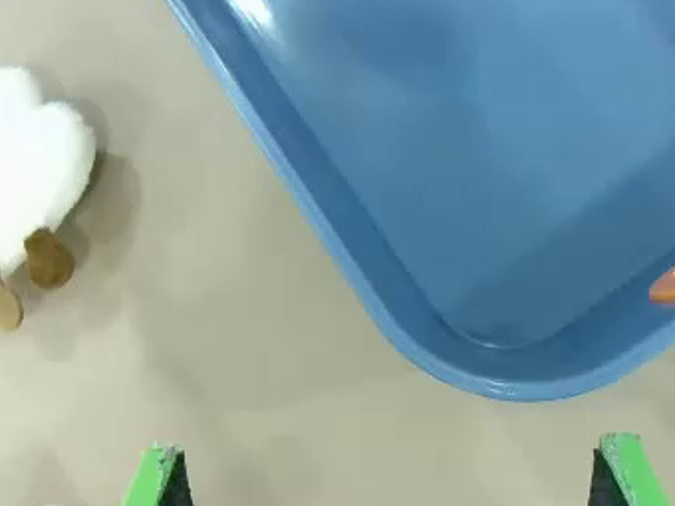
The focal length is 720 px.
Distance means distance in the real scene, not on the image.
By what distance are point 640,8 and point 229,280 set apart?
185 mm

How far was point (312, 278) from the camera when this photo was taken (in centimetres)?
25.6

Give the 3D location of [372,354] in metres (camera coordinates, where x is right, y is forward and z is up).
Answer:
(0.012, 0.249, -0.035)

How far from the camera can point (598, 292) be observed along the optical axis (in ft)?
0.763

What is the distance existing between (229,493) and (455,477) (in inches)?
3.24

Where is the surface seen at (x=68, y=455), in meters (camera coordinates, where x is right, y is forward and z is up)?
(-0.108, 0.266, -0.079)

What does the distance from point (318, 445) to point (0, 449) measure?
0.138 m

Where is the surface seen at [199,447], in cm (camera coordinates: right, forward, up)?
(-5.2, 25.6, -7.1)

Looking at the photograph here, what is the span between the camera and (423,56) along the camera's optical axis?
10.05 inches

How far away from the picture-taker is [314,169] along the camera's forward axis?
195 mm

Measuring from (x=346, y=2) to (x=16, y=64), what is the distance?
151 mm

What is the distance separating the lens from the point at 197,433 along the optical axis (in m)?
0.257

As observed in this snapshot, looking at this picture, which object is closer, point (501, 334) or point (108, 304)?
point (501, 334)

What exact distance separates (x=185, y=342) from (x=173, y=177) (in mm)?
63

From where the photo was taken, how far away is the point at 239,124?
0.270 m

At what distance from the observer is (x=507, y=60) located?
250 millimetres

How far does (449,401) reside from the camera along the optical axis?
0.241 m

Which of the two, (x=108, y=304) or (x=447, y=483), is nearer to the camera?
(x=447, y=483)

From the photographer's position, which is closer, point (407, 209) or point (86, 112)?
point (407, 209)

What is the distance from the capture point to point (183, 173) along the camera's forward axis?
0.891ft
